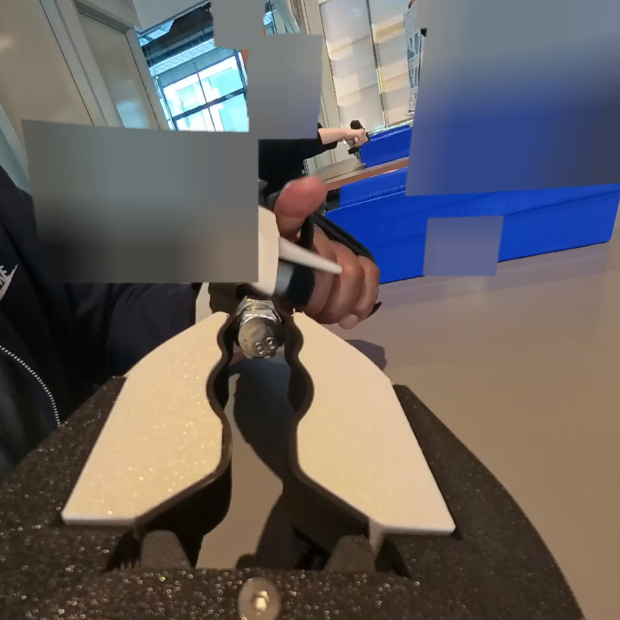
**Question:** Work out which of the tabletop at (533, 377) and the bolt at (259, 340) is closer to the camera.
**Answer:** The bolt

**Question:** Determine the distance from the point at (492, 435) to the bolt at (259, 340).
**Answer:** About 0.169 meters

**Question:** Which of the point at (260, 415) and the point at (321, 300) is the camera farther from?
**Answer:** The point at (260, 415)

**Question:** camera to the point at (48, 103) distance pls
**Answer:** About 2.394 meters

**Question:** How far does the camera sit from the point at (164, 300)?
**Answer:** About 0.361 meters

